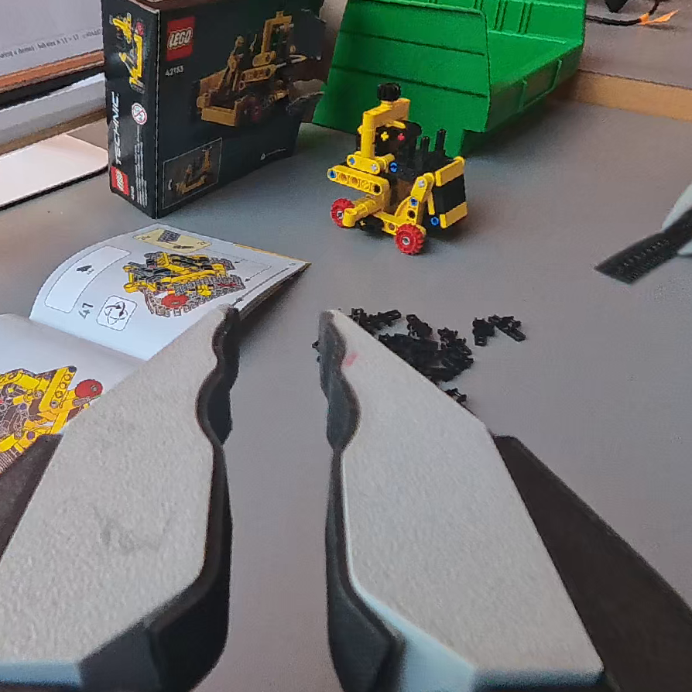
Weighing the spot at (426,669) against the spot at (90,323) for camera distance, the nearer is the spot at (426,669).
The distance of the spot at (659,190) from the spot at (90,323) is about 392mm.
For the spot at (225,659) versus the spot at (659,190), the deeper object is the spot at (659,190).
